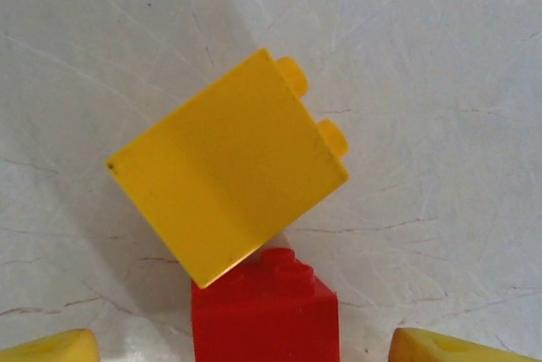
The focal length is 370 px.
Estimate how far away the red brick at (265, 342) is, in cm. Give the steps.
True size ≈ 3.1 cm
Opposite edges: (194, 345), (338, 340)
Size in the image = √((338 - 194)² + (345 - 340)²) = 144 px
Depth = focal length × true size / size in the image = 370 × 3.1 / 144 = 8.0 cm
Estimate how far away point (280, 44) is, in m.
0.102
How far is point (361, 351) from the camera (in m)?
0.117
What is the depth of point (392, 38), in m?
0.106
